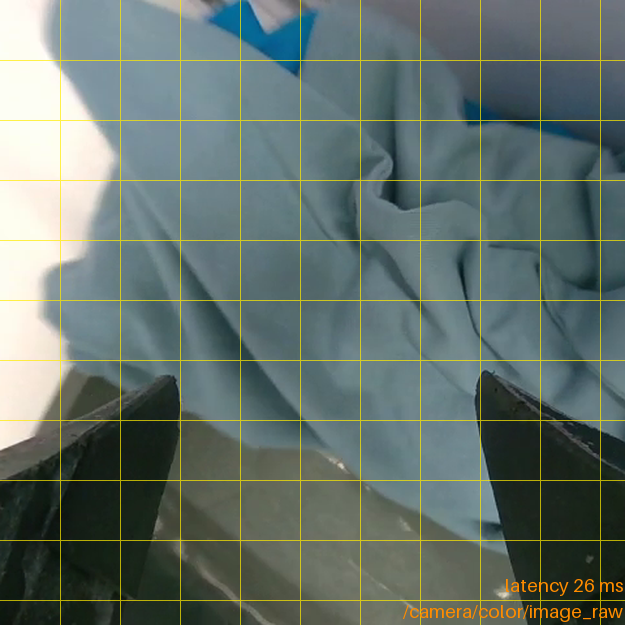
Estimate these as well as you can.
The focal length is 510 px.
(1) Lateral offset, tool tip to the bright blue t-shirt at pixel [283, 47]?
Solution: 0.9 inches to the left
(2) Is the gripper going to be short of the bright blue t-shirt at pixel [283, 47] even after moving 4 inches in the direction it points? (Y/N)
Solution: Y
